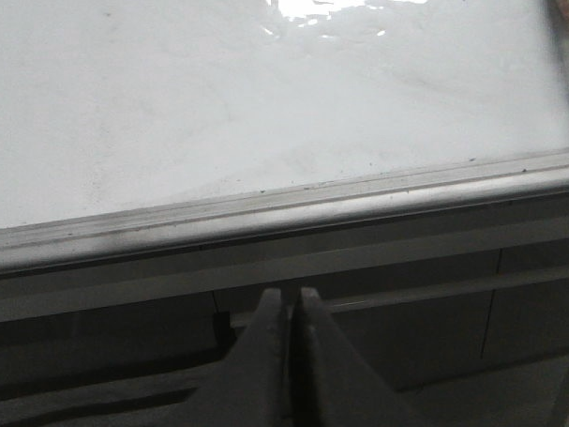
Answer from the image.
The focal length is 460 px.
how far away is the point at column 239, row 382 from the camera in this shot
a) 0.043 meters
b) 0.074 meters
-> b
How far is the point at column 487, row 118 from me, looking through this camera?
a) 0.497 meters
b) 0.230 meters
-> b
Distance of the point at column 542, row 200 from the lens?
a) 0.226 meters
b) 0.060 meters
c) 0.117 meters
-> a
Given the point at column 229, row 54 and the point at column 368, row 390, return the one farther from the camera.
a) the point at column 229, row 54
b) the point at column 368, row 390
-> a
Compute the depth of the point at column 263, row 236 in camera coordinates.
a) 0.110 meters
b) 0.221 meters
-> b
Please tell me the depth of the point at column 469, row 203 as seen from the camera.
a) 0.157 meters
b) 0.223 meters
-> b
